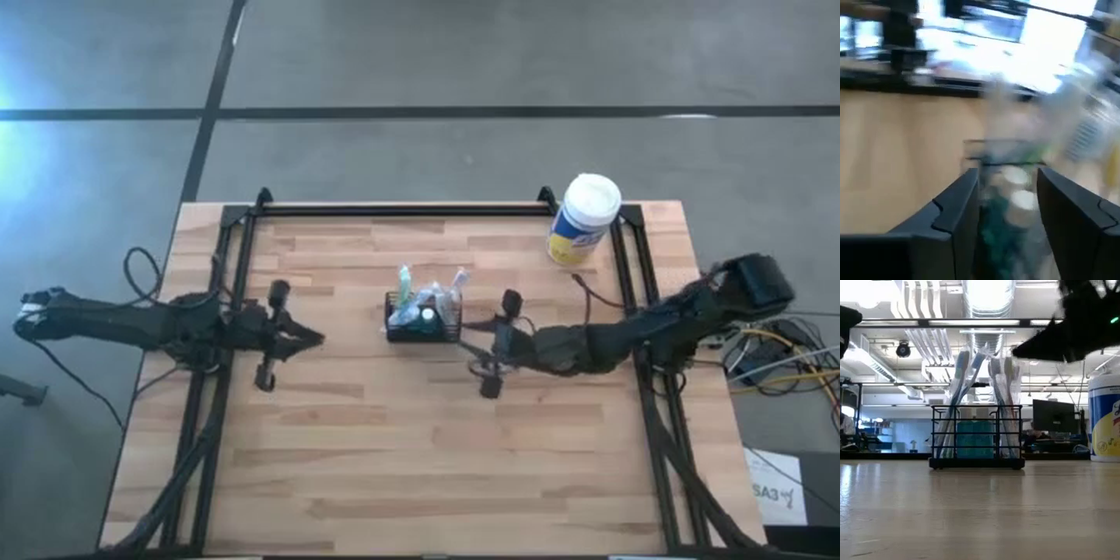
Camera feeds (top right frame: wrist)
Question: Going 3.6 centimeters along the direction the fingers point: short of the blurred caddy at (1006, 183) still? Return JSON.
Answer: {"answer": true}

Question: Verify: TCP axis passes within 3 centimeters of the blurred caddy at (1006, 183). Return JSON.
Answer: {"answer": false}

